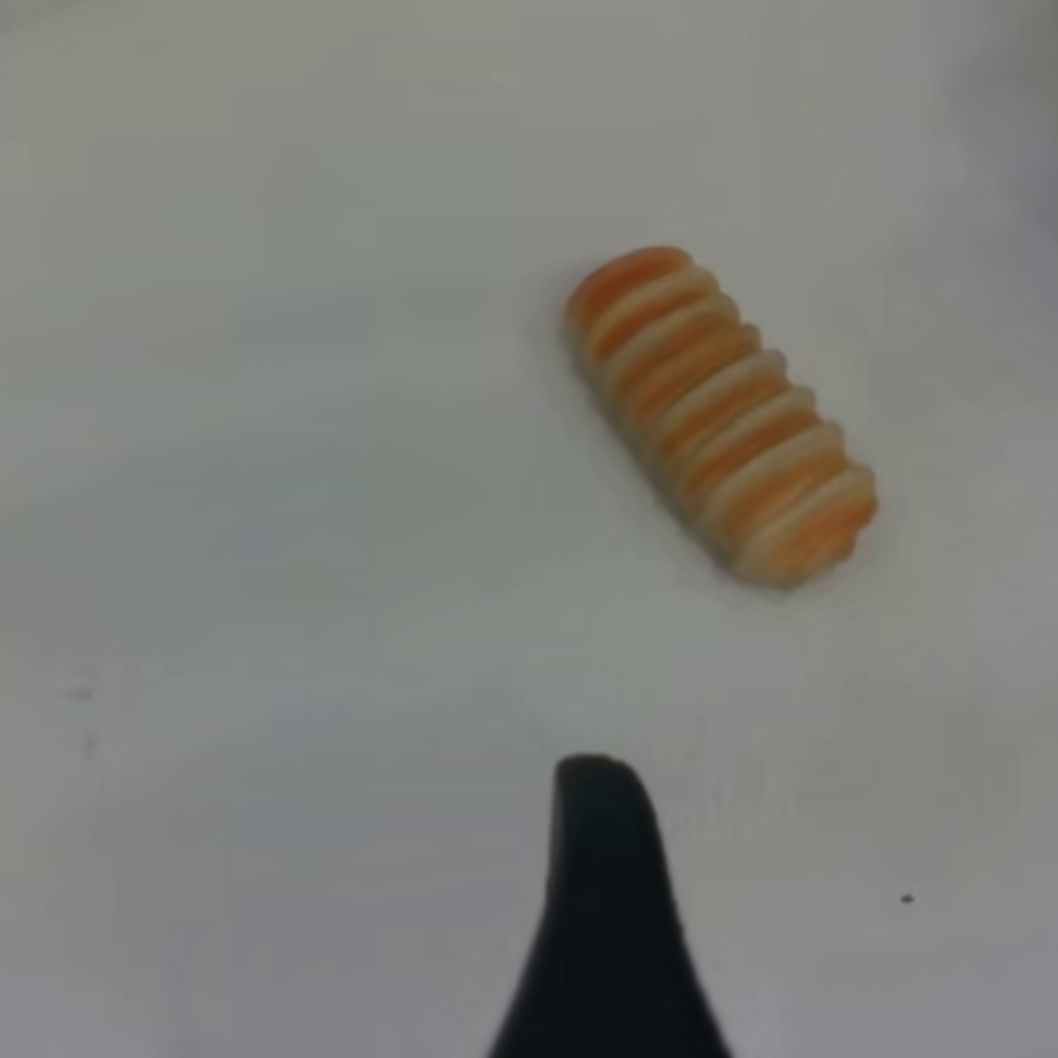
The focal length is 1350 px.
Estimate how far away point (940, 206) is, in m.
0.58
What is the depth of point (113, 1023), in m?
0.45
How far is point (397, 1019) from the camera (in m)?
0.45
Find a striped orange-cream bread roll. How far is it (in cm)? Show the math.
Pixel: (726, 413)
Opposite edges: (599, 270), (831, 566)
Apparent size = √((831 − 599)² + (566 − 270)²) = 376 px
Physical size ≈ 14.6 cm
Distance from the camera = focal length × physical size / apparent size = 1350 × 14.6 / 376 = 52.4 cm
